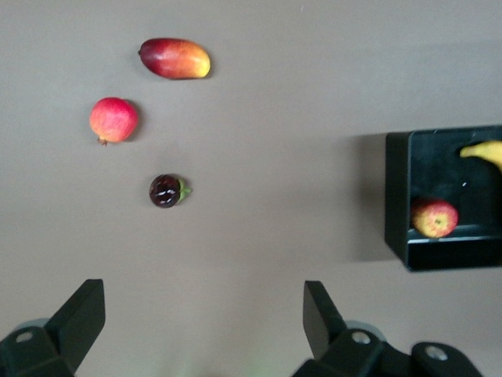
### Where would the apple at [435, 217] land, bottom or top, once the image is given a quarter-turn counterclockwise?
Top.

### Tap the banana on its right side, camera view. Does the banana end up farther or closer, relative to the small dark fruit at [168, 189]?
Closer.

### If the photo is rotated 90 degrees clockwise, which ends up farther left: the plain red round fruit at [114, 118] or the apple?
The apple.

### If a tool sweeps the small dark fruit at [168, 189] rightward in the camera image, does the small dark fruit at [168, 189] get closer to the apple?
Yes.

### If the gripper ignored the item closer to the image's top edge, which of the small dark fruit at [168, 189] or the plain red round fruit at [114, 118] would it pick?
The small dark fruit.

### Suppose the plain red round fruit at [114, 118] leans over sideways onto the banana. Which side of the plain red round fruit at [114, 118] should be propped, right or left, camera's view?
Right.

